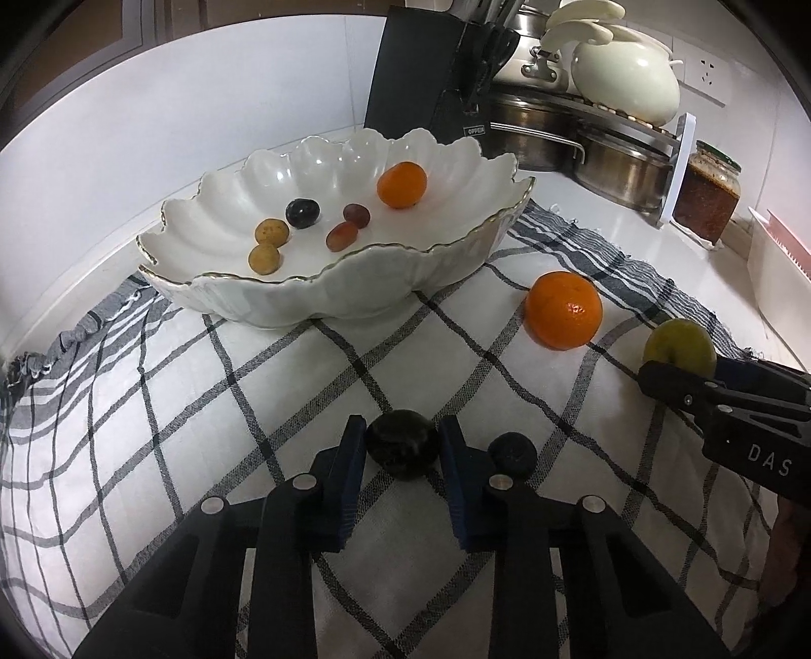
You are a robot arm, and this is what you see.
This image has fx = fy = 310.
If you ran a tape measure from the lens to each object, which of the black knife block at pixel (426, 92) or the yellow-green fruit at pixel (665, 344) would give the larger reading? the black knife block
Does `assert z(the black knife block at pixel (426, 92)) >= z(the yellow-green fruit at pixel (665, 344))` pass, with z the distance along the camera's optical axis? yes
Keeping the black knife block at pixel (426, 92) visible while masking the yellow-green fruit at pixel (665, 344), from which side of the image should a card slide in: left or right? right
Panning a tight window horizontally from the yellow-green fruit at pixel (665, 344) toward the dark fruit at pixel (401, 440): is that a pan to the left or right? left
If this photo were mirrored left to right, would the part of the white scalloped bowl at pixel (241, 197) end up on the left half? no
